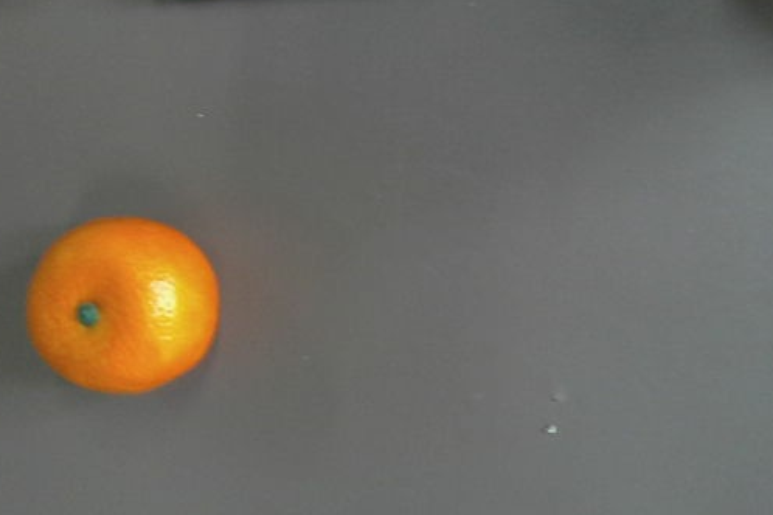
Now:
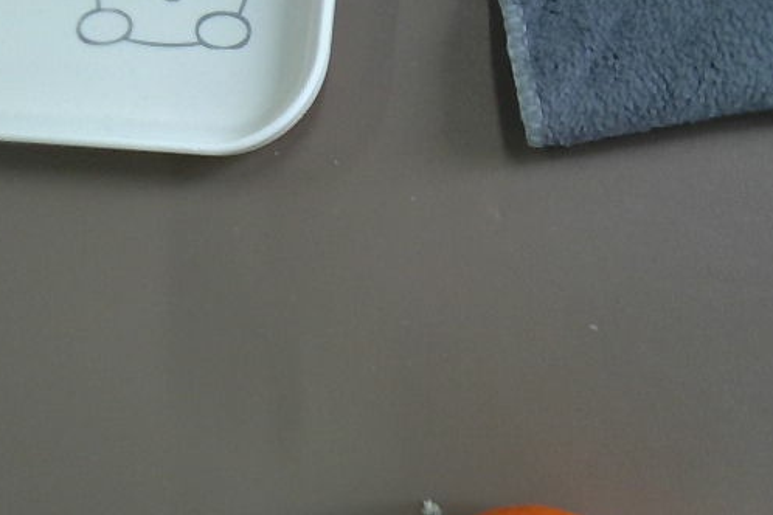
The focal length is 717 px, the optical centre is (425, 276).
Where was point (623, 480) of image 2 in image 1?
[203, 210]
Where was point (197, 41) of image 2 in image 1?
out of view
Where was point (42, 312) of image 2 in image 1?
out of view
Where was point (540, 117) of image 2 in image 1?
out of view
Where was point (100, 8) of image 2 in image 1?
out of view
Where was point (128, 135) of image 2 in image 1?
out of view
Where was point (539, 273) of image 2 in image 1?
[163, 77]
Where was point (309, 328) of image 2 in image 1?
[16, 104]
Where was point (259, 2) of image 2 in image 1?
out of view
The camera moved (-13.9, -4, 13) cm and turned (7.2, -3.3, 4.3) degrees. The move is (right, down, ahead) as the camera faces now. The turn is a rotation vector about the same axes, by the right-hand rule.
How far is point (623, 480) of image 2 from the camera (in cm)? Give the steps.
Match in image 1: (203, 210)
Lens distortion: small
Without the rotation = (203, 210) rotated by (-7.2, 3.3, -4.3) degrees = (247, 316)
Parallax in x = 247 − 623 = -376 px
Pixels from centre = 247 − 425 = -178 px
Depth = (focal length × move right − pixels from centre × move ahead) ÷ parallax = (717 × (-13.9) − (-178) × 13) ÷ (-376) = (-9966.3 − (-2314)) ÷ (-376) = -7652.3 ÷ (-376) = 20.4 cm
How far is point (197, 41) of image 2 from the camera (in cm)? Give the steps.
Match in image 1: out of view, so can't triangulate
Depth ≈ 23.4 cm
